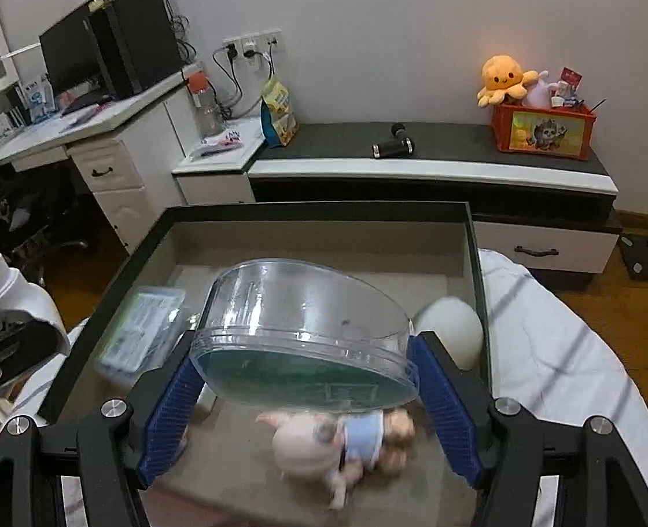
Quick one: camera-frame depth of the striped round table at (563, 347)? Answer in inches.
8.4

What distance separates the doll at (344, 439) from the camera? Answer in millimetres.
174

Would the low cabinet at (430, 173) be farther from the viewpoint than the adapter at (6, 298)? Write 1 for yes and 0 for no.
1

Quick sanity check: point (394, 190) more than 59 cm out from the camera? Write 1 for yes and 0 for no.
1

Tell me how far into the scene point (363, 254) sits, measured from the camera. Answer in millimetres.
311

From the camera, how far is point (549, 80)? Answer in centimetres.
83.0

